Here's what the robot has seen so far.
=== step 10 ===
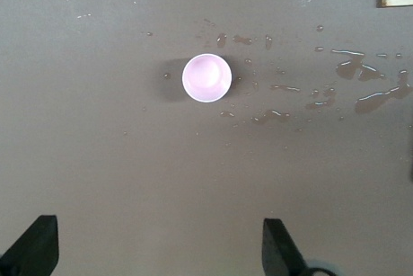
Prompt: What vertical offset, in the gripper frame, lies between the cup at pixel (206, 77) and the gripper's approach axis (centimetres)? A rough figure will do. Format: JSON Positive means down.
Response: {"down_cm": -7}

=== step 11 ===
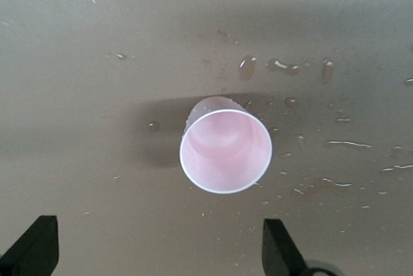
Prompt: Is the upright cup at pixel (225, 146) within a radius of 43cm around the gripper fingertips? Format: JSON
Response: {"result": true}

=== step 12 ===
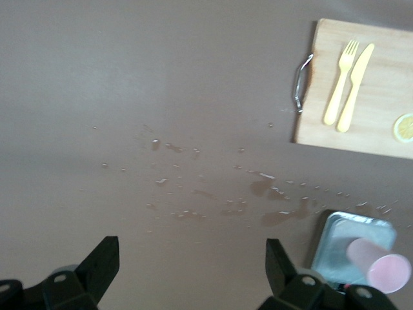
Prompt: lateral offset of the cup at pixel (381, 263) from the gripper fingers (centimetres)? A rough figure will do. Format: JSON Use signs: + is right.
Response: {"right_cm": 32}

